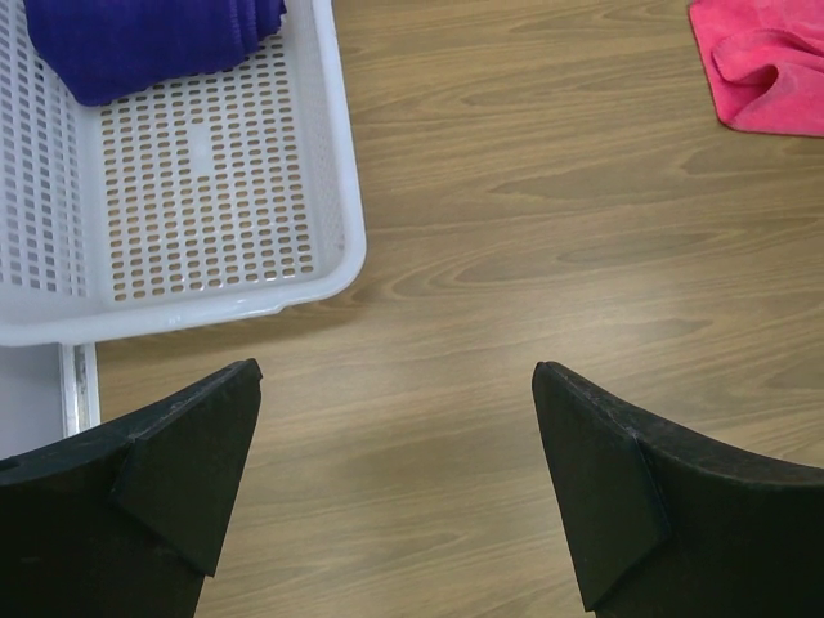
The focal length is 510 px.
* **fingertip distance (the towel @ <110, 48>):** 41.7 centimetres
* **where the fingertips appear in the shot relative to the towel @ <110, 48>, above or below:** below
